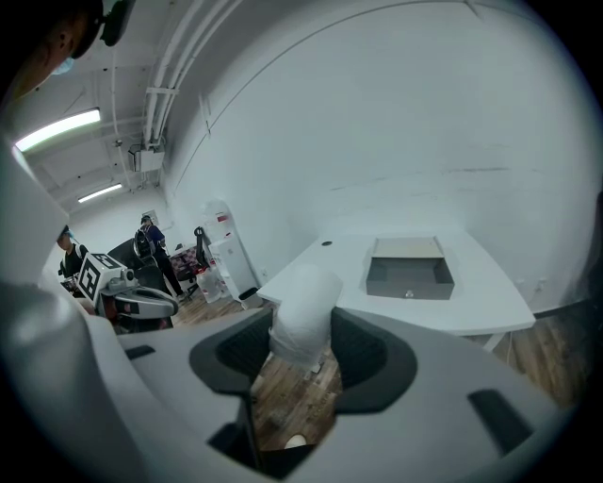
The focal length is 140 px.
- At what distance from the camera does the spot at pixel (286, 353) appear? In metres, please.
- 0.088 metres
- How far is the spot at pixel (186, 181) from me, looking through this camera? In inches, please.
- 79.0 inches
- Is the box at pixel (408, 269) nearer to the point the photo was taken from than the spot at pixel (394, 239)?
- yep
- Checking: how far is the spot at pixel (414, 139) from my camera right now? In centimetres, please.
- 47.8 centimetres
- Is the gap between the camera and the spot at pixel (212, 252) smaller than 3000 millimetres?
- yep
